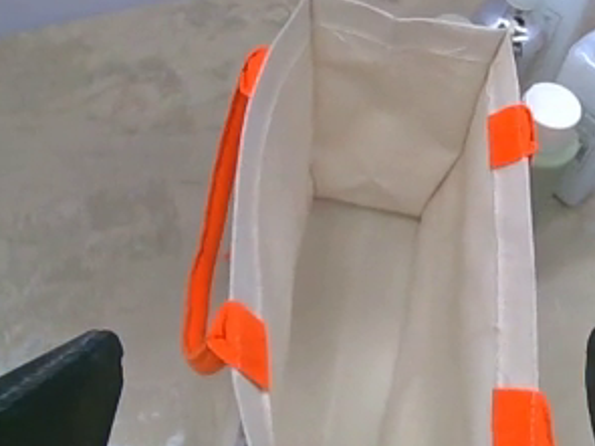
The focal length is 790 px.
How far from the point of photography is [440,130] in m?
0.59

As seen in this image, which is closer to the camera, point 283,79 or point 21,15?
point 283,79

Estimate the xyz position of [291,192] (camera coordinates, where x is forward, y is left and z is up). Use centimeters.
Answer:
(56.9, 0.3, 2.2)

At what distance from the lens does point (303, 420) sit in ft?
2.00

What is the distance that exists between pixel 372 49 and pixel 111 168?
298mm

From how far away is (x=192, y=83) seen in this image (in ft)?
2.57

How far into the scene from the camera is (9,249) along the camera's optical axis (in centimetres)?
67.6

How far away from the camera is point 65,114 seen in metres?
0.75

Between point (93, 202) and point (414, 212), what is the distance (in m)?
0.28

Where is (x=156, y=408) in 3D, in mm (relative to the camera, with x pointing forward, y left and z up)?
(610, 105, -140)

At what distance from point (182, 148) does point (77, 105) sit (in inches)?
4.27

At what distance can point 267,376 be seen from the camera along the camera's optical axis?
1.294ft

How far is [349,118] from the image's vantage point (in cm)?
60.6

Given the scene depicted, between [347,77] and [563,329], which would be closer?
[347,77]

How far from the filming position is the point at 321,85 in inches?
22.51

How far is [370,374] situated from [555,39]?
1.182 feet

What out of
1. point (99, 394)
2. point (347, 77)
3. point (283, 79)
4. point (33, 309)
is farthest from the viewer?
point (33, 309)

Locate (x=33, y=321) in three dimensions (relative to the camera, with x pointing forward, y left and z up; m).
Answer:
(0.643, 0.204, -0.077)

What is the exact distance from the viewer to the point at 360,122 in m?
0.61

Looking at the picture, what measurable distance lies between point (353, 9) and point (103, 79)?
351 millimetres

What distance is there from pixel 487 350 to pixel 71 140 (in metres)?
0.46

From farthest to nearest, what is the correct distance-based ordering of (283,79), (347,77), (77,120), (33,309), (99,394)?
1. (77,120)
2. (33,309)
3. (347,77)
4. (283,79)
5. (99,394)
